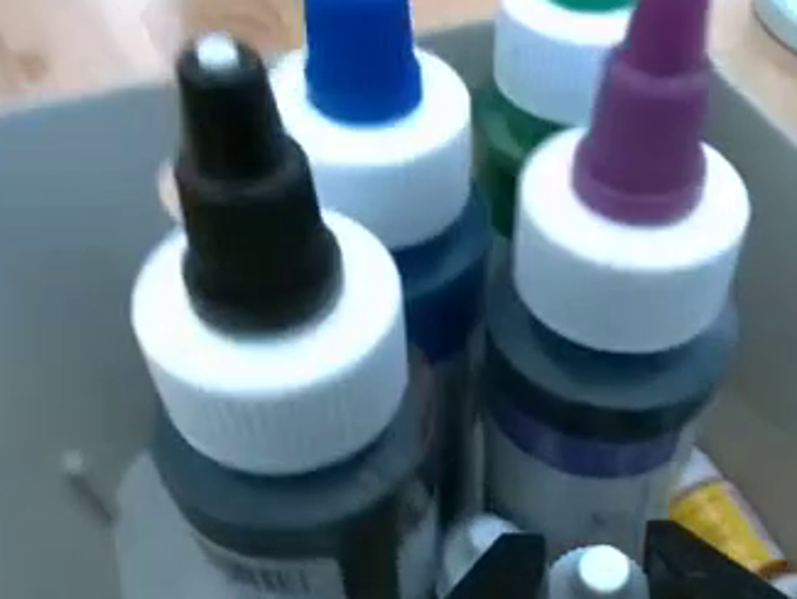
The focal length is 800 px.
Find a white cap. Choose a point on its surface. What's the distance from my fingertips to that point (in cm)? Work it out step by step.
Where the fingertips would meet: at (595, 551), depth: about 10.9 cm
White cap: at (280, 398), depth: about 7.7 cm
Forward = object depth - fingertip depth = 7.7 - 10.9 = -3.2 cm
Right of the fingertips: about -3.3 cm
Down from the fingertips: about -2.0 cm
Total distance = sqrt(forward^2 + right^2 + down^2) = sqrt((-3.2)^2 + (-3.3)^2 + (-2.0)^2) = 5.0 cm
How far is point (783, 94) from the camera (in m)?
0.29
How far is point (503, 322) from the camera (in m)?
0.10
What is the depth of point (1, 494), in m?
0.12
